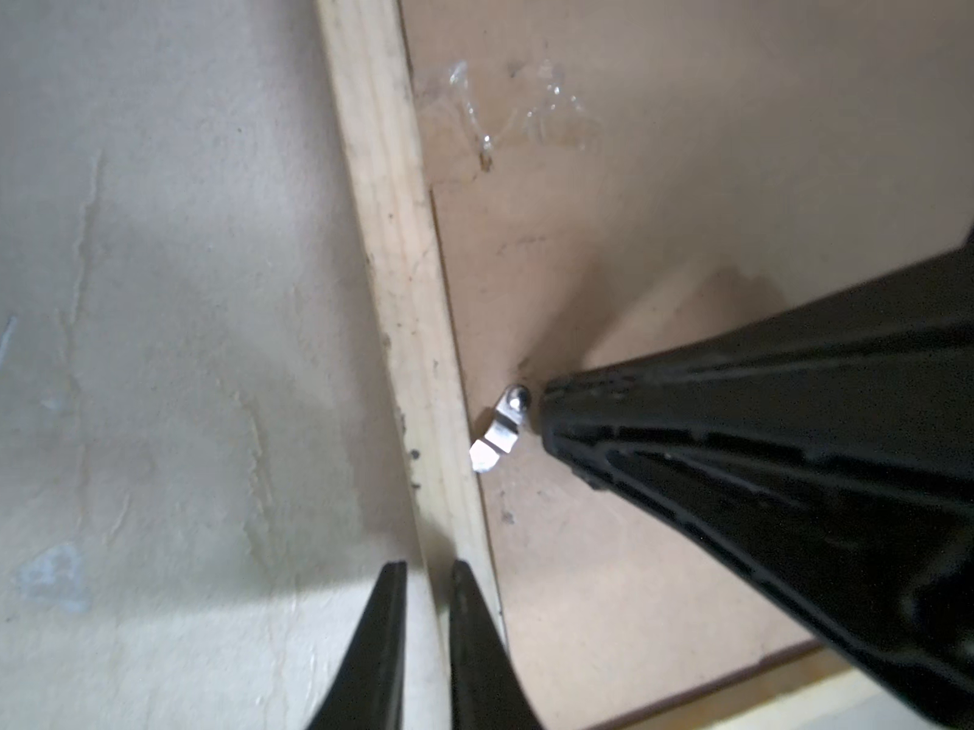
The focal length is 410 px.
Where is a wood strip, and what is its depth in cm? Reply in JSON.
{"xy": [361, 24], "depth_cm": 8.1}
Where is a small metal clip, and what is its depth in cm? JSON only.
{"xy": [511, 409], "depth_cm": 10.4}
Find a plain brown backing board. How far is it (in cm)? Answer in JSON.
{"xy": [803, 138], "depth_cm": 10.4}
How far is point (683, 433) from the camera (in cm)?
8.0
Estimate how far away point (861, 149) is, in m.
0.107
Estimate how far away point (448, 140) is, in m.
0.092
